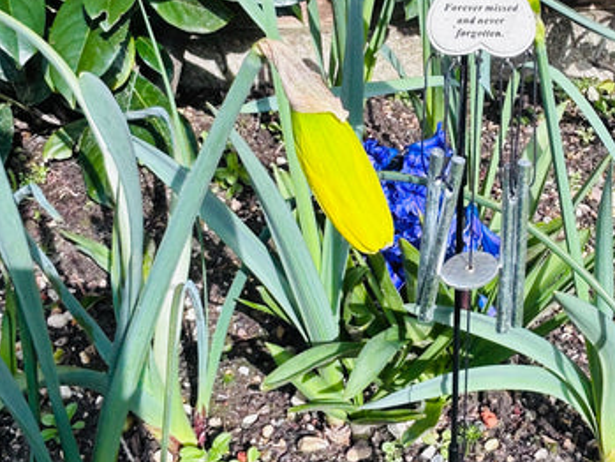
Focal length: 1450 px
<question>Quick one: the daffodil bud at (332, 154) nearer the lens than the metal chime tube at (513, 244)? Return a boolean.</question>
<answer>true</answer>
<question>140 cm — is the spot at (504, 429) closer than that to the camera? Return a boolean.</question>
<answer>true</answer>
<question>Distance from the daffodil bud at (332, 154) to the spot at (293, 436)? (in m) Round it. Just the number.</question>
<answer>0.41</answer>
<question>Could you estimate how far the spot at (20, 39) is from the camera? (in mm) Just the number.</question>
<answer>1086</answer>
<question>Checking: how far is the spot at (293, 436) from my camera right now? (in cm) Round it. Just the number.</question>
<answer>104</answer>
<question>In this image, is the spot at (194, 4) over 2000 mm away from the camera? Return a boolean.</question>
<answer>false</answer>
